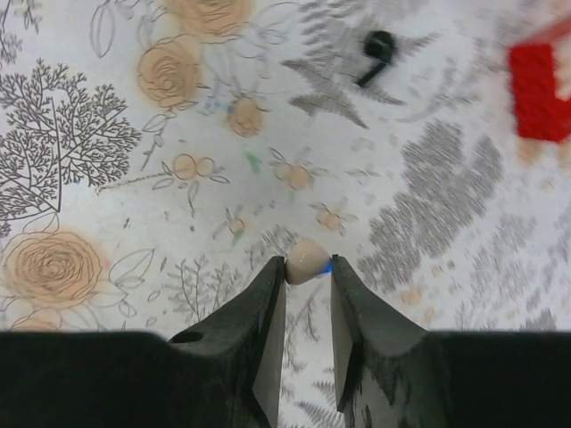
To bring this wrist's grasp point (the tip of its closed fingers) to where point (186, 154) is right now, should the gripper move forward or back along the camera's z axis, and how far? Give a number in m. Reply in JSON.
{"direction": "forward", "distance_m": 0.044}

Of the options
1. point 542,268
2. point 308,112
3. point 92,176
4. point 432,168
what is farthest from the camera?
point 542,268

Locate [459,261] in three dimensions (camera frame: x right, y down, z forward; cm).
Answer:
(13.0, 3.6, 28.0)

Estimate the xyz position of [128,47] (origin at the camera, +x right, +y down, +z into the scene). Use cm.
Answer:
(-6.8, -7.2, 17.1)

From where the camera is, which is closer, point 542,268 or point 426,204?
point 426,204

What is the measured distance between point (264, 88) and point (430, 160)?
0.118m

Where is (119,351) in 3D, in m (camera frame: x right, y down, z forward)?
(-0.014, 0.012, 0.033)

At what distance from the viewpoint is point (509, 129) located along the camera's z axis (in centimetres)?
25.9

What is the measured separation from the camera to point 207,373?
0.045m

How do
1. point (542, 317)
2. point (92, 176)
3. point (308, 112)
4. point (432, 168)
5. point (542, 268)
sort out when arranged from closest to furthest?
1. point (92, 176)
2. point (308, 112)
3. point (432, 168)
4. point (542, 268)
5. point (542, 317)

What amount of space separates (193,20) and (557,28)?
0.725 ft

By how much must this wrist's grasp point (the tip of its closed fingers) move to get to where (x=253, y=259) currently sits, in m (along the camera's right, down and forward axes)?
(-0.026, 0.006, 0.073)

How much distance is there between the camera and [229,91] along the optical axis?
0.191 m

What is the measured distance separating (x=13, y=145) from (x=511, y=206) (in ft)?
1.014

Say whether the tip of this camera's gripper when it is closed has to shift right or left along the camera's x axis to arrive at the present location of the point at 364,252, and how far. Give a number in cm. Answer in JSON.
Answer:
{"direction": "right", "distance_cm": 4.3}

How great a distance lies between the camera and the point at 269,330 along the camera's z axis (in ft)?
0.276

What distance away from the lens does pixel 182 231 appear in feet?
0.668

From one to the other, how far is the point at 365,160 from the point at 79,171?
0.149 metres

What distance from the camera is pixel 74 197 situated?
0.182 m

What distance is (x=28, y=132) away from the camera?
169mm

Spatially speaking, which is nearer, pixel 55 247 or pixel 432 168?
pixel 55 247

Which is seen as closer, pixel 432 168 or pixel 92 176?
pixel 92 176

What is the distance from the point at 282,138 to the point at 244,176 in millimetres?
29

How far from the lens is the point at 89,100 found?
172mm

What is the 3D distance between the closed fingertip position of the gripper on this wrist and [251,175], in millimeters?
76

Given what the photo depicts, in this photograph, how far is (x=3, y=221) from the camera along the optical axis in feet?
0.575

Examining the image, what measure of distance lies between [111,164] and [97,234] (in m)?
0.035
